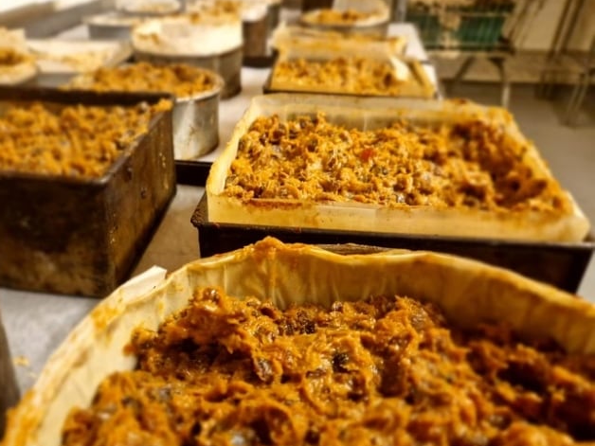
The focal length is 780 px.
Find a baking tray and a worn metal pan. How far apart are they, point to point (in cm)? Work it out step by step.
Baking tray: pixel (382, 213), depth ≈ 52.5 cm
Worn metal pan: pixel (63, 205), depth ≈ 64.4 cm
Difference in the image plane ≈ 24.1 cm
Depth difference = 64.4 - 52.5 = 11.9 cm
Distance = √(difference in the image plane² + depth difference²) = √(24.1² + 11.9²) = 26.9 cm
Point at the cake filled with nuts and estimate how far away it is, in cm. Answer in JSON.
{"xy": [390, 165], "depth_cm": 61.1}
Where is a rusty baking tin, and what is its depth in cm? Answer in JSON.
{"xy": [484, 250], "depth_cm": 52.2}
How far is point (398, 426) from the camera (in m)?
0.411
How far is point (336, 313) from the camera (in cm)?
47.7
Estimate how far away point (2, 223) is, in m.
0.669
